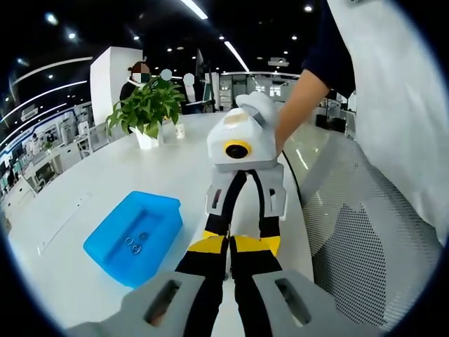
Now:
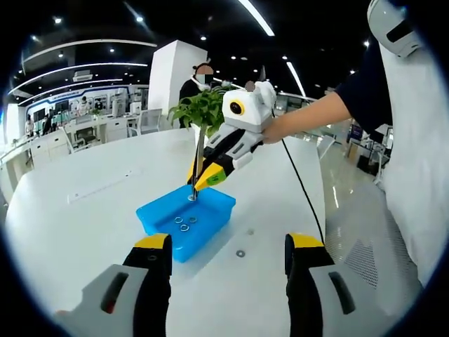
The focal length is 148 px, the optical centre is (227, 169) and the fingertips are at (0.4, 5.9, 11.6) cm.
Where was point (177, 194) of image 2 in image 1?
[121, 212]
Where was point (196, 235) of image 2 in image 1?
[149, 252]
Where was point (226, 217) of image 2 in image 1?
[177, 221]
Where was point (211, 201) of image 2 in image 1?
[157, 208]
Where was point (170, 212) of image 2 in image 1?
[120, 234]
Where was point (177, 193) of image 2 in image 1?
[120, 210]
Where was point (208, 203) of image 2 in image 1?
[155, 212]
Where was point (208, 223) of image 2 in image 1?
[160, 234]
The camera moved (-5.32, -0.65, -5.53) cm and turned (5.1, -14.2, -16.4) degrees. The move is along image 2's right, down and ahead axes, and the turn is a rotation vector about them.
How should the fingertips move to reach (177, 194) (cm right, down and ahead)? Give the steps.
Match in image 1: (121, 212)
Lens distortion: too large to triangulate
Estimated depth ≈ 30.8 cm
Right of the camera ≈ -10.8 cm
Down from the camera ≈ 5.6 cm
From the fingertips = (right, down, depth) - fingertips = (-10.8, 5.6, 30.8) - (0.4, 5.9, 11.6) = (-11.2, -0.3, 19.2) cm
If I closed now, would that point be between the fingertips? no
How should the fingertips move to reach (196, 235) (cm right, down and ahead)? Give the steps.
Match in image 1: (149, 252)
Lens distortion: too large to triangulate
Estimated depth ≈ 20.8 cm
Right of the camera ≈ -4.7 cm
Down from the camera ≈ 10.2 cm
From the fingertips = (right, down, depth) - fingertips = (-4.7, 10.2, 20.8) - (0.4, 5.9, 11.6) = (-5.1, 4.3, 9.2) cm
If I closed now, would that point be between the fingertips? no
